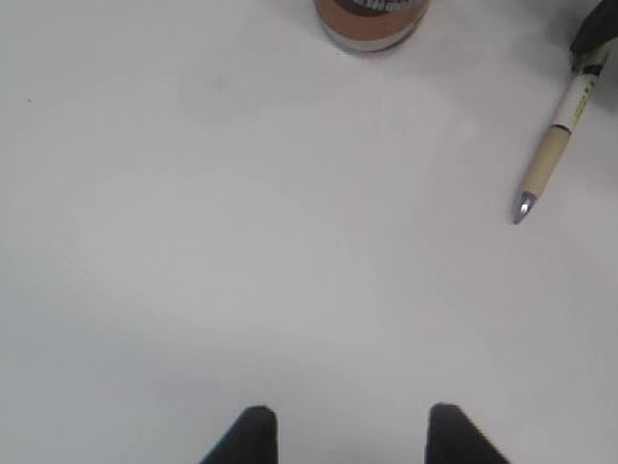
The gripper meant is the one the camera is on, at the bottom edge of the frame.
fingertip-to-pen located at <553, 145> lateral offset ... Right: 0.106m.
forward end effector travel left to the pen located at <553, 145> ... 0.231m.
